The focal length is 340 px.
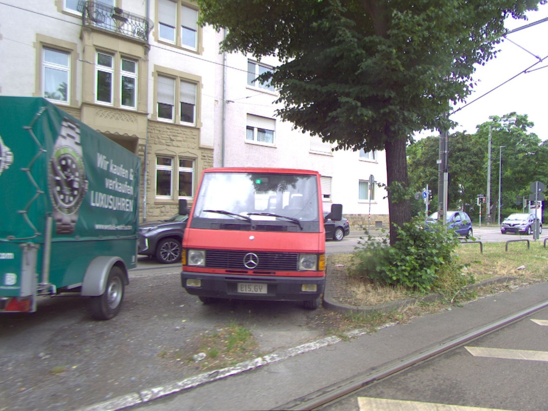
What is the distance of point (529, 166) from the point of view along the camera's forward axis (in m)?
36.8

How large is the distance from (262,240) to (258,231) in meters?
0.12

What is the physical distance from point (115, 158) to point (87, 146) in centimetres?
83

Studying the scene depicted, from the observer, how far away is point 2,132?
3.15 metres

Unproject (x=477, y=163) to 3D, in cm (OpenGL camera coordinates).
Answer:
(2592, 512, -4212)

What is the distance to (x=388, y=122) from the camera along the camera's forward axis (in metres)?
6.15

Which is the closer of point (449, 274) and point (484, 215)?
point (449, 274)

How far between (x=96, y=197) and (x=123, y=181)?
844 mm

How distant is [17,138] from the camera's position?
318cm

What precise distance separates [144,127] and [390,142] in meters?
11.8

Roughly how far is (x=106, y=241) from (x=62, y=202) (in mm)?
1120

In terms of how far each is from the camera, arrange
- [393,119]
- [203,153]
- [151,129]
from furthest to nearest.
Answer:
[203,153]
[151,129]
[393,119]

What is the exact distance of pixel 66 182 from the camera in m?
3.75

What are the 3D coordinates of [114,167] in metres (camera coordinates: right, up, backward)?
(-2.29, 0.52, -4.94)

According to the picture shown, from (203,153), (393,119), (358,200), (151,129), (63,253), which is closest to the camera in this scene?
(63,253)

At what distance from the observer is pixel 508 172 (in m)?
38.0

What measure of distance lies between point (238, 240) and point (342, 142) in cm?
417

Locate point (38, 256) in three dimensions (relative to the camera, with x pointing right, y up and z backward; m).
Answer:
(-2.20, -0.46, -3.24)

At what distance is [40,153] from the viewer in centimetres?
329

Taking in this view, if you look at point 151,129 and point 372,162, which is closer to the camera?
point 151,129

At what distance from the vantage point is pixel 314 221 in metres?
4.07

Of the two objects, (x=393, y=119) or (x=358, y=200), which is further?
(x=358, y=200)

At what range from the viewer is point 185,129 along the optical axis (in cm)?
1658
